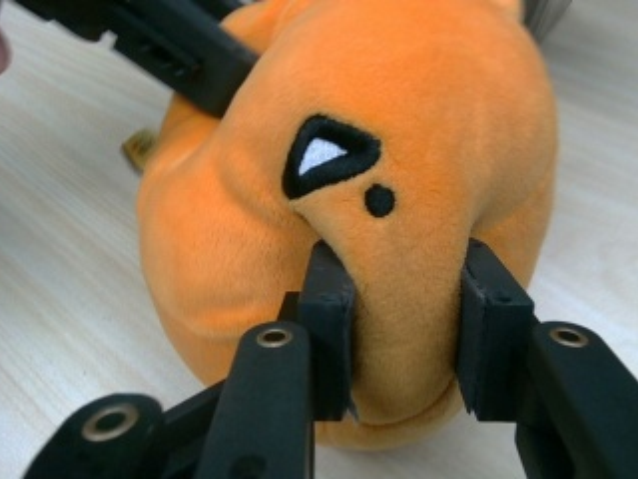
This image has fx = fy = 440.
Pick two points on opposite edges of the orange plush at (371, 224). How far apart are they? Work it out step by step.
Actual size ≈ 9.4 cm
Opposite edges: (140, 224), (545, 224)
Apparent size = 545 − 140 = 405 px
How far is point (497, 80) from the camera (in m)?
0.08
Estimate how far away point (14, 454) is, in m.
0.14
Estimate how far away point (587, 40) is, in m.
0.26
